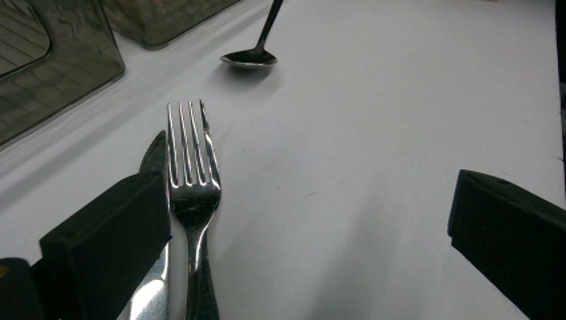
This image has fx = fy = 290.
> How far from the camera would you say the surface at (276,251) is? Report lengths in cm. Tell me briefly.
Looks like 12.4cm.
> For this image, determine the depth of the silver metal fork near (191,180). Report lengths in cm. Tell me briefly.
Roughly 13.9cm.
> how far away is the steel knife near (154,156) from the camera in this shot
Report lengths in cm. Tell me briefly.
About 14.2cm.
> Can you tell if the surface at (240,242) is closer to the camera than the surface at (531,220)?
no
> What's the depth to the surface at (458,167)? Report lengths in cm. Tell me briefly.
About 16.4cm from the camera.
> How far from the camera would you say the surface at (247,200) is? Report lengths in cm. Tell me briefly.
Approximately 13.8cm.
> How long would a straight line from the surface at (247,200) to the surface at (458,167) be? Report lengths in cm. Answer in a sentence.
They're about 12.1cm apart.
